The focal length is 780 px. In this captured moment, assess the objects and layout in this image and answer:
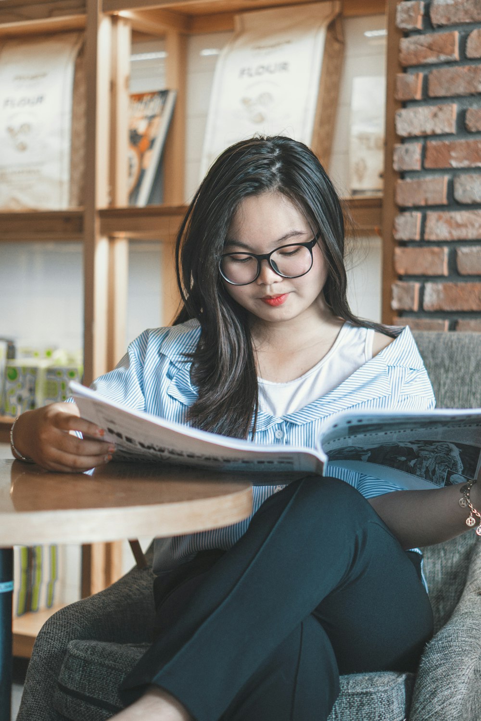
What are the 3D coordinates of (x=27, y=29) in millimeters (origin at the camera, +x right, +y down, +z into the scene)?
(-651, -1011, 2367)

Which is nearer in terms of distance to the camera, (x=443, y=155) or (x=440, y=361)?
(x=440, y=361)

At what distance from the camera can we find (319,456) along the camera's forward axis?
822 mm

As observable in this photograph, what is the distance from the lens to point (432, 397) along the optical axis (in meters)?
1.25

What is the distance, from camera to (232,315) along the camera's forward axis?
4.47ft

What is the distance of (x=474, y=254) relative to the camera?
1699 millimetres

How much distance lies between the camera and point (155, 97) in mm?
2234

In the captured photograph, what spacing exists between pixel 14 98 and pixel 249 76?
2.56 ft

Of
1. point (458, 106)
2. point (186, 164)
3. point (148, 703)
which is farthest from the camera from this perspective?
point (186, 164)

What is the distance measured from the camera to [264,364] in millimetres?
1345

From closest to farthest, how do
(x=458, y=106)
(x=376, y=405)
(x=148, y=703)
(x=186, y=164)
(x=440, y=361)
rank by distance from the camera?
(x=148, y=703), (x=376, y=405), (x=440, y=361), (x=458, y=106), (x=186, y=164)

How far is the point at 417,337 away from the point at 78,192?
1.20 m

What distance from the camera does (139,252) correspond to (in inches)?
92.0

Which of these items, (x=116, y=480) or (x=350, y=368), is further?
(x=350, y=368)

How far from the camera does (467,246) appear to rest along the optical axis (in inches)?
67.6

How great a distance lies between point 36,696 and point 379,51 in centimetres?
169

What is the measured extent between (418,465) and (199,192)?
60cm

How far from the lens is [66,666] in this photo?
113 centimetres

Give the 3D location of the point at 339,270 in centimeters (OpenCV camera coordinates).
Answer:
(16, -15, 129)

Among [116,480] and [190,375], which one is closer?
[116,480]

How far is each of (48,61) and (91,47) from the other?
25 cm

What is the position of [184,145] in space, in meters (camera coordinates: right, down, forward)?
(-0.16, -0.62, 2.26)

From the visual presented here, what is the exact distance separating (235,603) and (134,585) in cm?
63
